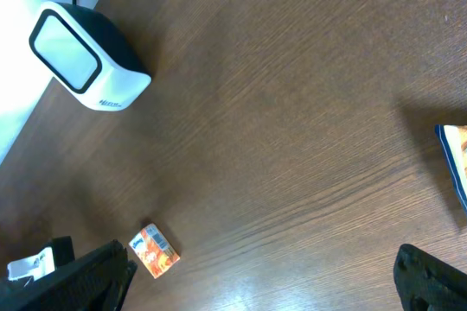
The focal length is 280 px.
how long is the thing, the small orange tissue pack
No need to be exact.
Approx. 8 cm
